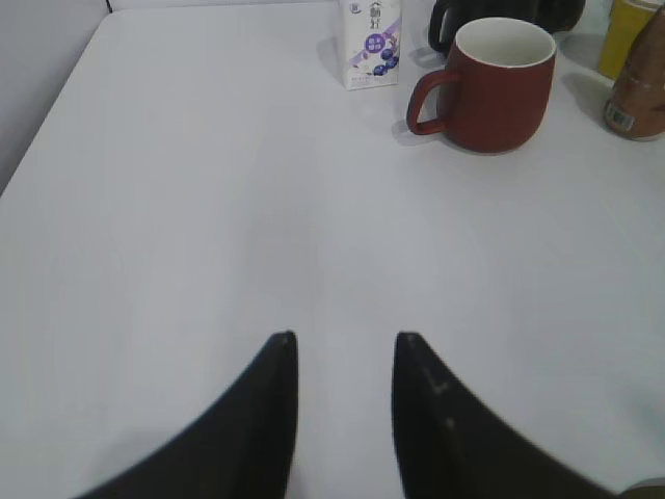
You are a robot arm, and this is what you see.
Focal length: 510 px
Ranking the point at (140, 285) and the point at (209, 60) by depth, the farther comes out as the point at (209, 60).
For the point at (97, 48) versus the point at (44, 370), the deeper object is the point at (97, 48).
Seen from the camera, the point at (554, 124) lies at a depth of 466 mm.
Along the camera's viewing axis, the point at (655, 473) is 267 mm out.
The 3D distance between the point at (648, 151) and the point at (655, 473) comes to 277 mm.
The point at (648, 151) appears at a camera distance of 437 mm.
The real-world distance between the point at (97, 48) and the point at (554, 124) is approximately 491 mm.
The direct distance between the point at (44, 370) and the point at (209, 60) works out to 364 mm.
